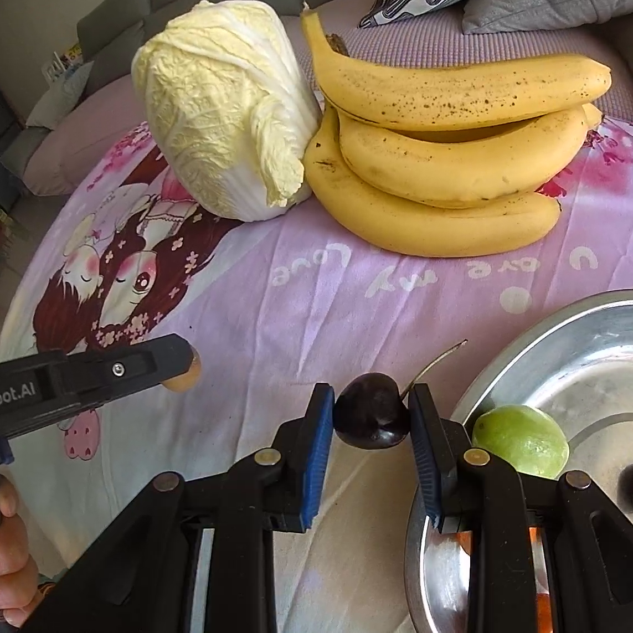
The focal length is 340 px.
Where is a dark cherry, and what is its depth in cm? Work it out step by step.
Pixel: (371, 419)
Edge pixels: (354, 379), (383, 448)
Span in pixels = √((383 - 354)² + (448 - 379)²) = 75 px
Physical span ≈ 2.7 cm
Distance from the camera = focal length · physical span / span in pixels = 340 · 2.7 / 75 = 12.2 cm
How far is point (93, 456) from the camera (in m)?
0.197
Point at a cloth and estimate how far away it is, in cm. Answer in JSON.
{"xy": [285, 304], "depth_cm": 22.0}
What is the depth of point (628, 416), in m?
0.144
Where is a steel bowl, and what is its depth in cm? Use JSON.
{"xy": [617, 366], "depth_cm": 15.6}
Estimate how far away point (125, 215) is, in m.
0.308
